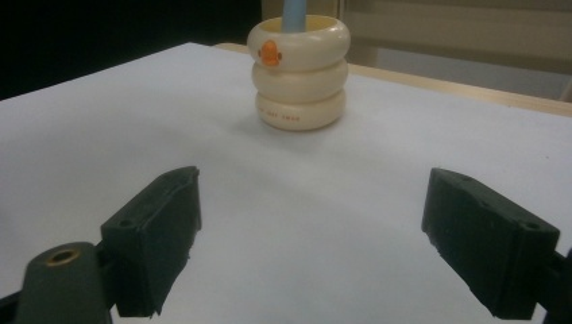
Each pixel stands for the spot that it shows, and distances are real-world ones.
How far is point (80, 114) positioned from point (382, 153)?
1.233ft

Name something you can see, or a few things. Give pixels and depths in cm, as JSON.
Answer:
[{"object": "blue stem", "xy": [294, 15], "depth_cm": 27.4}, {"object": "cream holder", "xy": [301, 70], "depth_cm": 27.8}]

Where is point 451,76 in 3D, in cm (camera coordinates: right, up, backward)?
(85.4, 44.1, -150.2)

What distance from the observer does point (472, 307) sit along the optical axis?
6.43 inches

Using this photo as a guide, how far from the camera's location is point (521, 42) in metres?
1.26

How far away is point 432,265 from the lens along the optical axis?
185 mm

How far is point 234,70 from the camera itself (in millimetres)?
476

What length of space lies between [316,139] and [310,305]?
174 mm

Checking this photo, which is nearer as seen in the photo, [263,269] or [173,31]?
[263,269]

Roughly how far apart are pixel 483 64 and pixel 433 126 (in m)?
1.40

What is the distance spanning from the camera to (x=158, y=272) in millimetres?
70

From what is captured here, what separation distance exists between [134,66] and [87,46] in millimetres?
264

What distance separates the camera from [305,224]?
0.22 meters

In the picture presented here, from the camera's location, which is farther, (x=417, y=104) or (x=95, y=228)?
(x=417, y=104)

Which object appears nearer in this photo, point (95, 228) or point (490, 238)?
point (490, 238)

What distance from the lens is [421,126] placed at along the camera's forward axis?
1.039 ft

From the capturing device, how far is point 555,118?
31.7cm

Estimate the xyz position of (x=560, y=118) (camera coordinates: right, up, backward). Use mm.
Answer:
(298, 47, -316)
